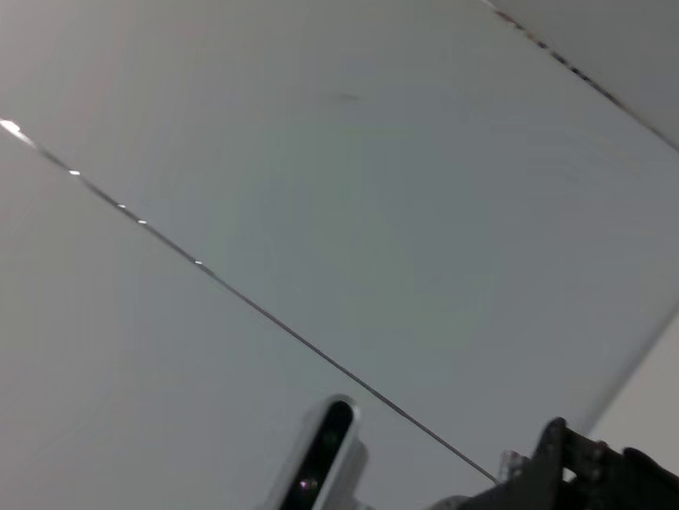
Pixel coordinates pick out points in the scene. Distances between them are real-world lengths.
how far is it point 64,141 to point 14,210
About 3.4 inches, straight-line.
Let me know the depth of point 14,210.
Its depth is about 29.7 inches.
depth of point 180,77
Estimated at 30.0 inches.
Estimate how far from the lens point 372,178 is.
Point 372,178 sits about 30.2 inches away.
